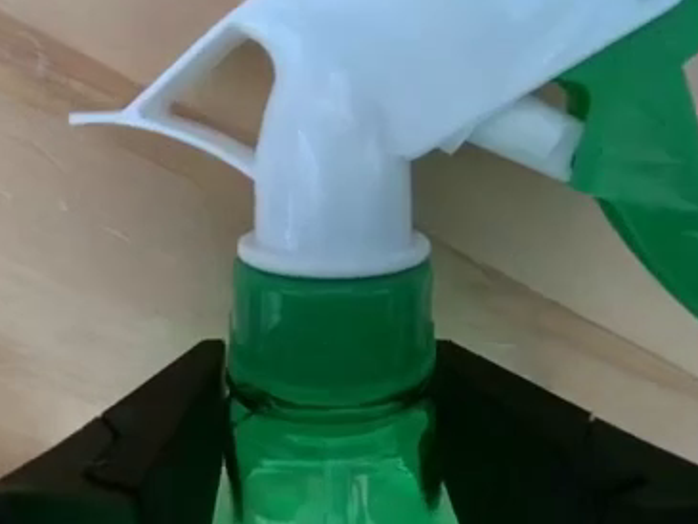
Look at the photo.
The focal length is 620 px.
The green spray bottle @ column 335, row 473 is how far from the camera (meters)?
about 0.087 m
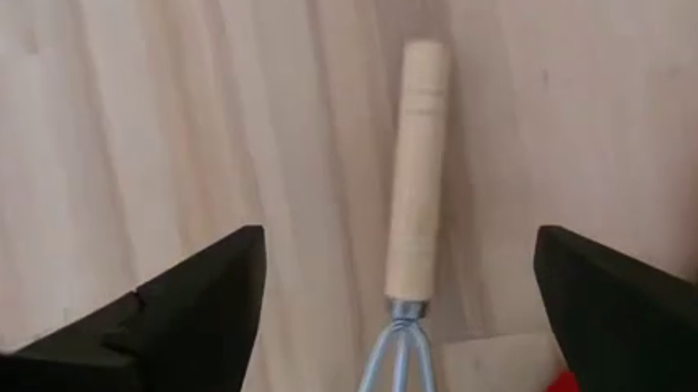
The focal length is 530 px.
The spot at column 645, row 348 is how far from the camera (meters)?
about 0.073 m
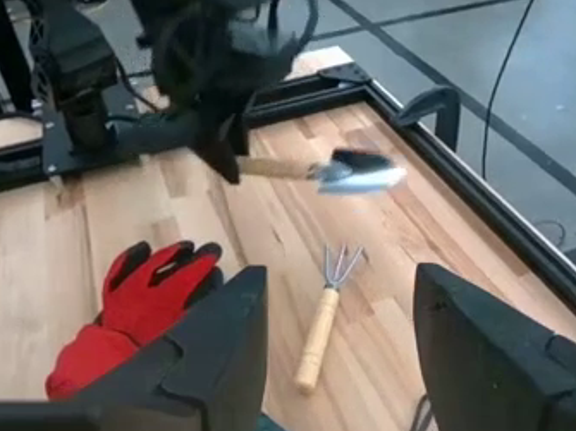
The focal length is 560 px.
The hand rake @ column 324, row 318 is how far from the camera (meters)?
about 0.472 m
